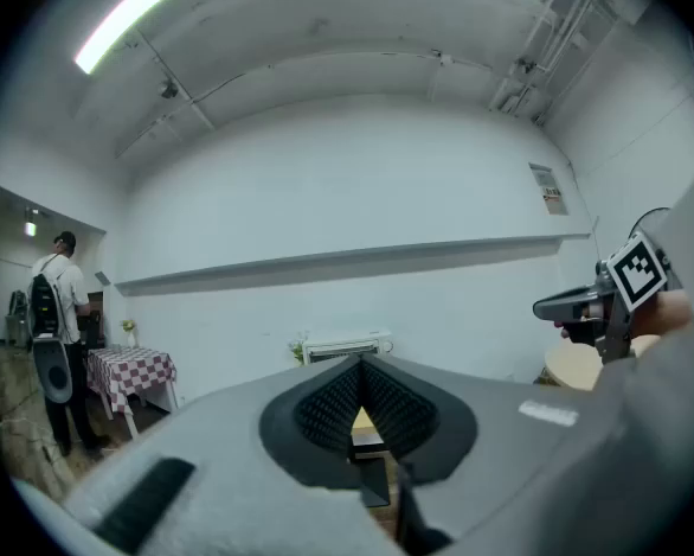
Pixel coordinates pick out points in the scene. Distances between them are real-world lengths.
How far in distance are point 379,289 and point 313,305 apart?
1.519 feet

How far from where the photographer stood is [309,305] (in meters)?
1.21

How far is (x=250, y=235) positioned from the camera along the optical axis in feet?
3.75

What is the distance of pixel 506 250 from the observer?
1118 millimetres

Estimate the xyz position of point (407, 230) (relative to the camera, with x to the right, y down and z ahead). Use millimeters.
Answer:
(378, -294, 1047)

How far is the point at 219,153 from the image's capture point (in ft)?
4.22

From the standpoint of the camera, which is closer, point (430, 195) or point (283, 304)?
point (430, 195)

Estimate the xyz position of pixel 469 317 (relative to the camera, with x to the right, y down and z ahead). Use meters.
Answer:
(0.865, 0.286, 1.100)

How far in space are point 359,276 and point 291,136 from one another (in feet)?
4.23

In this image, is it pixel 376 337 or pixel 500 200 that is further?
pixel 500 200

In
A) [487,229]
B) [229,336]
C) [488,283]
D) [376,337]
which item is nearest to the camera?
[376,337]

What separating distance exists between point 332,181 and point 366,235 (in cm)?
46.1

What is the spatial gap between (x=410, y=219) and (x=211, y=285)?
63.27 inches

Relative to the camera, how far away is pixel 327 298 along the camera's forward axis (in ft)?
3.96

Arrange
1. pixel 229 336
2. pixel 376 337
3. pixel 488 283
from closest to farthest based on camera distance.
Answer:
pixel 376 337 < pixel 488 283 < pixel 229 336

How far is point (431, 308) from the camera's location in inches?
44.71

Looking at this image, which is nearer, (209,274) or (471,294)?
(471,294)

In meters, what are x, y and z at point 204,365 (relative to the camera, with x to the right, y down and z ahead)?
(-1.233, 0.764, 1.239)

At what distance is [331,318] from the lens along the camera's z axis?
1191 mm

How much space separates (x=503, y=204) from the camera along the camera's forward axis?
100.5cm

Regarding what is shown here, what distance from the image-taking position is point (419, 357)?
3.639ft

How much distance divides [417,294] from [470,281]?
42.2 centimetres

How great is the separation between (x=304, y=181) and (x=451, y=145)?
3.943 feet
